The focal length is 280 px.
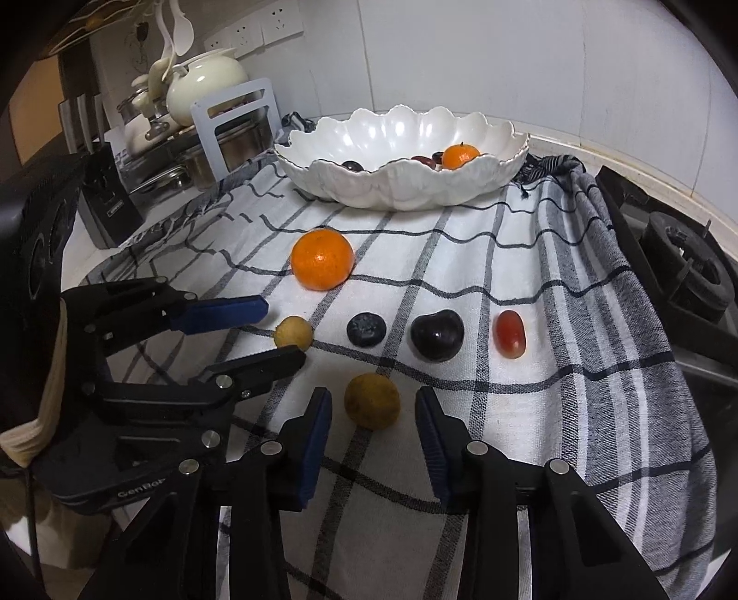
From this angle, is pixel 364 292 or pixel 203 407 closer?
pixel 203 407

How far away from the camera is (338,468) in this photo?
0.400 ft

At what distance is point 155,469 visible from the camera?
2.40 inches

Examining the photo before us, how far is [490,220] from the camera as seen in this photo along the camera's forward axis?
8.82 inches

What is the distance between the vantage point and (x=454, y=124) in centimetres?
33.0

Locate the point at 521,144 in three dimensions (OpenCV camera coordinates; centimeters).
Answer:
(15.5, -18.0, 22.7)

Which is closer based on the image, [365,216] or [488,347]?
[488,347]

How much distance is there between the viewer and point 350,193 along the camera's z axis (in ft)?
0.72

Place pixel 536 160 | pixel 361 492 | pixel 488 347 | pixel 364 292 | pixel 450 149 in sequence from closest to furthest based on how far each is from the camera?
pixel 361 492, pixel 488 347, pixel 364 292, pixel 450 149, pixel 536 160

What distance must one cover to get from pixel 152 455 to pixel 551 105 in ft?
1.73

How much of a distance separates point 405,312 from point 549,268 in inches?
4.15

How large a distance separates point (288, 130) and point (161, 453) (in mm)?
520

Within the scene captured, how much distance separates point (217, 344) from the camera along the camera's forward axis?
179mm

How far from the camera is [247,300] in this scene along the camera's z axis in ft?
0.50

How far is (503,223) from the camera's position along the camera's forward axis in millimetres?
229

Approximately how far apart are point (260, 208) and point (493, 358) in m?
0.30

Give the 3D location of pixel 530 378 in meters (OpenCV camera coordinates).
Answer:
(0.086, 0.033, 0.137)

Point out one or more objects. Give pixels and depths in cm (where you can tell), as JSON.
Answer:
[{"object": "white rack", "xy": [205, 131], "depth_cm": 29.6}, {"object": "knife block", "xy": [104, 203]}, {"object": "larger yellow longan", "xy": [372, 402], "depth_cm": 12.3}, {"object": "cream teapot", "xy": [208, 83]}]
